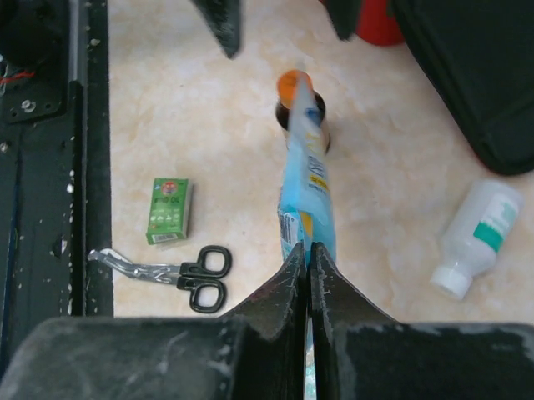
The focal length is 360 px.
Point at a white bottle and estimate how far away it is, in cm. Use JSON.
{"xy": [477, 231], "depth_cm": 28.6}
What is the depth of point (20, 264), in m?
0.356
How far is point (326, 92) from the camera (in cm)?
39.7
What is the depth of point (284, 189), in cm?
15.5
